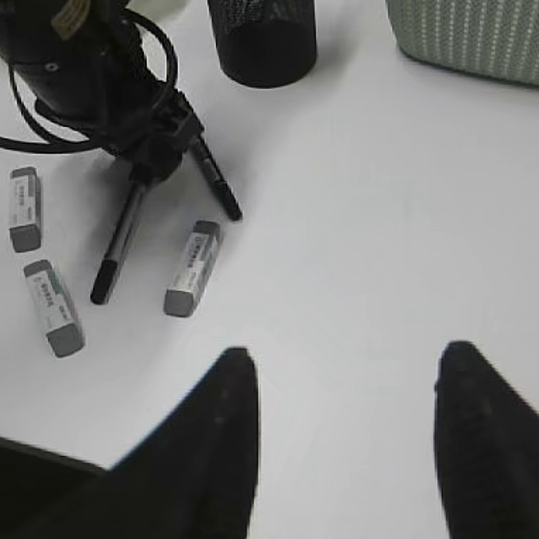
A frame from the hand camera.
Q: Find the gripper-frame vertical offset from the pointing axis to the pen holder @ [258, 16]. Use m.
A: up by 0.027
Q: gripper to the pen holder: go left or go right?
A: left
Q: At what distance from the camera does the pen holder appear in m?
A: 0.468
